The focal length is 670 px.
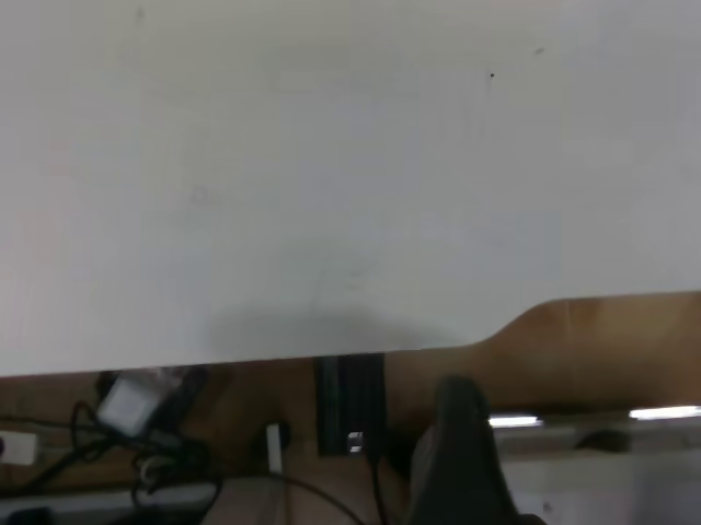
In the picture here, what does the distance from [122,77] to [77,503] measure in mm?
1107

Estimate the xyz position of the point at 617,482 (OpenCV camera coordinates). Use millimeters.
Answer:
(414, 341, 1083)

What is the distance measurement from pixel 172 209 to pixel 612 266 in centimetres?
25.9

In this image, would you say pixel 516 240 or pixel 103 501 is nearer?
pixel 516 240

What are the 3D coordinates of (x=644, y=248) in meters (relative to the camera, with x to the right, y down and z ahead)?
(0.169, -0.013, 0.400)

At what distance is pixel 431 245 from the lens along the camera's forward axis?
39.4 cm

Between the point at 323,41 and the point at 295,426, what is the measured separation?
1.028 m

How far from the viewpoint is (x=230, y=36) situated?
394mm

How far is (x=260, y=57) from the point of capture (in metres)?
0.394

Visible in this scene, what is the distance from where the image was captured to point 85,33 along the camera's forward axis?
390 mm

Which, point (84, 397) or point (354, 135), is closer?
point (354, 135)

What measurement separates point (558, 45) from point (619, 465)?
2.869 ft

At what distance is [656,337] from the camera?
1359mm

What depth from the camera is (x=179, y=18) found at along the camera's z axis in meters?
0.393

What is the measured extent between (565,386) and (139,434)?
829 mm

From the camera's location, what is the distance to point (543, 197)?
1.306 feet

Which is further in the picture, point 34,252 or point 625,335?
point 625,335

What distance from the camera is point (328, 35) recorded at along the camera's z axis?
396 mm

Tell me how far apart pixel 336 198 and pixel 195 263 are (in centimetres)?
9.0

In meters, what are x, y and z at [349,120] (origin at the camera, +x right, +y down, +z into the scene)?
(-0.005, -0.088, 0.395)

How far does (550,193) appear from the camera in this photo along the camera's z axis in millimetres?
398
